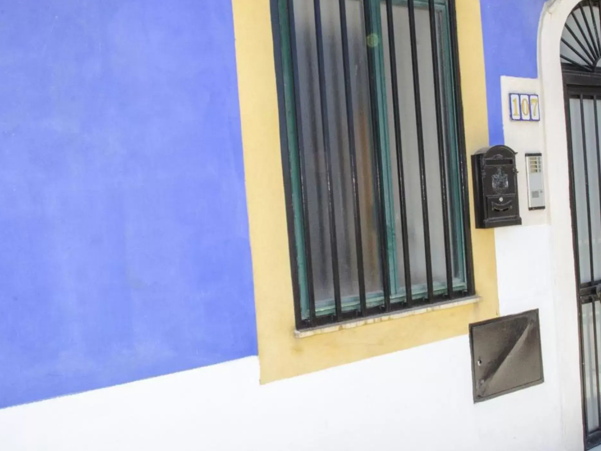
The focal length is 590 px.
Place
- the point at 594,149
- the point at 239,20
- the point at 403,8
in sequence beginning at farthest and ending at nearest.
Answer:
1. the point at 594,149
2. the point at 403,8
3. the point at 239,20

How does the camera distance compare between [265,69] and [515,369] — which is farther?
[515,369]

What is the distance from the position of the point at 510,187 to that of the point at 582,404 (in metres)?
1.81

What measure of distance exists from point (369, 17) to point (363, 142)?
701mm

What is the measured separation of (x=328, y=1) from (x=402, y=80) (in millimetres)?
625

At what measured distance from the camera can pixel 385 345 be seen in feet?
10.8

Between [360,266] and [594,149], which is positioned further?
[594,149]

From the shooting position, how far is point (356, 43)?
10.9 feet

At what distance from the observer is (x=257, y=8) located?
2.95 metres

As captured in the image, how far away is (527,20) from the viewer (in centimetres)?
385

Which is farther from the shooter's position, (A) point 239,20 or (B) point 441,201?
(B) point 441,201

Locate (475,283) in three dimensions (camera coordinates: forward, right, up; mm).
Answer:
(3609, 1092, -363)

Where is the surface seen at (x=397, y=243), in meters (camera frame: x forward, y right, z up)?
(3.42, 0.57, -0.10)

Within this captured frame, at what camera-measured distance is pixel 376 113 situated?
10.8 feet

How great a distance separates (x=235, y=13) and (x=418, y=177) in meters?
1.39

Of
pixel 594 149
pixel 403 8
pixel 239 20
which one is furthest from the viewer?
pixel 594 149

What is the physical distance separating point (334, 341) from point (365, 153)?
3.45ft

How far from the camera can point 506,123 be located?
3746mm

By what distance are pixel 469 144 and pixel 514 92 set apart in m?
0.56

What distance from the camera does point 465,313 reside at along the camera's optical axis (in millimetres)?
3559

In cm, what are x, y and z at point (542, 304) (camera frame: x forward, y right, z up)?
(389, 164, -54)

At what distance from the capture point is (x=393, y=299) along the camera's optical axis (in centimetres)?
340

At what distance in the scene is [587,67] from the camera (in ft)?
14.0
